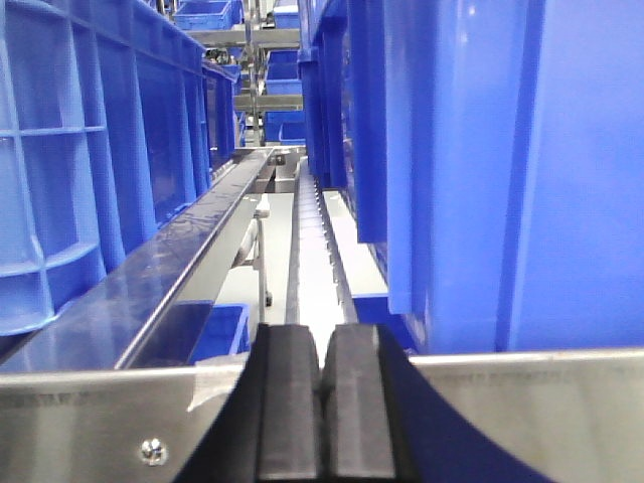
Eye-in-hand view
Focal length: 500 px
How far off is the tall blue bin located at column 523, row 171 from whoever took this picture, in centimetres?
16.7cm

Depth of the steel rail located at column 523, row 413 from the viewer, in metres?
0.186m

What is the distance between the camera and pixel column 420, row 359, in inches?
7.0in

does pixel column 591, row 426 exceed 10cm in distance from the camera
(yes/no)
yes

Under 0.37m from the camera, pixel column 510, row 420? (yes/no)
yes

